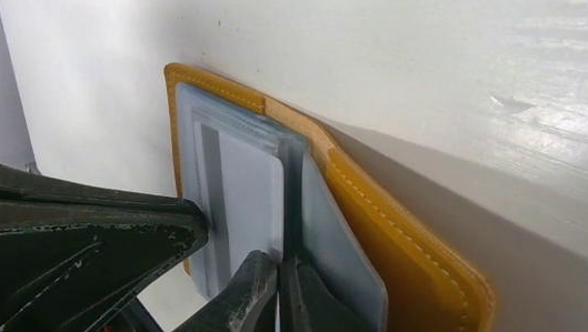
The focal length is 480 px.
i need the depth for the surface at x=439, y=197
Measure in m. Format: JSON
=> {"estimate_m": 0.113}
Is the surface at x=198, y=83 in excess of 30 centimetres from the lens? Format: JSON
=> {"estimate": false}
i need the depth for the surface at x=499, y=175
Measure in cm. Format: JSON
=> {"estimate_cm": 10.0}
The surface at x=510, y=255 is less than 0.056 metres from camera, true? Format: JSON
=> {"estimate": false}
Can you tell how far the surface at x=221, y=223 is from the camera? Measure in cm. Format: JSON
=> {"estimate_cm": 17.9}
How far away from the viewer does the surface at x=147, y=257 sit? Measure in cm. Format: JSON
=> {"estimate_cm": 17.6}
